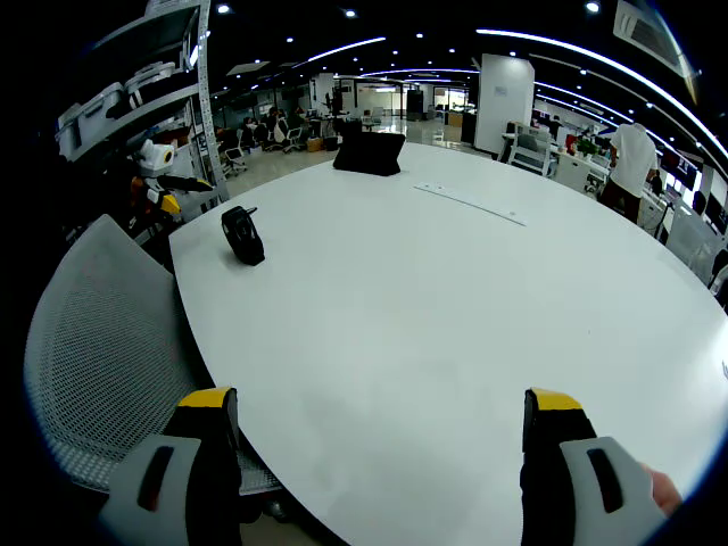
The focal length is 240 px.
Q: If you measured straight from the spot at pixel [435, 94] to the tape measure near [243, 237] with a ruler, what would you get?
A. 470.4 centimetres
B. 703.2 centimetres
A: B
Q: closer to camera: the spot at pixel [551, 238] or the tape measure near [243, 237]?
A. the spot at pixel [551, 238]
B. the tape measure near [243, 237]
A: B
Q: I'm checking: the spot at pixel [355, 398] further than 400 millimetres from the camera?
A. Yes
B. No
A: B
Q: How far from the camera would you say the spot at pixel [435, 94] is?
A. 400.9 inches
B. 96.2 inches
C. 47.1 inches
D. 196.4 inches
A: D
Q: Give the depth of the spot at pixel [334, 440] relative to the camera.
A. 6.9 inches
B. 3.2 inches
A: A
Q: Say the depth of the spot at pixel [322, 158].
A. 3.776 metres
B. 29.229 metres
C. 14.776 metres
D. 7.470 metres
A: A
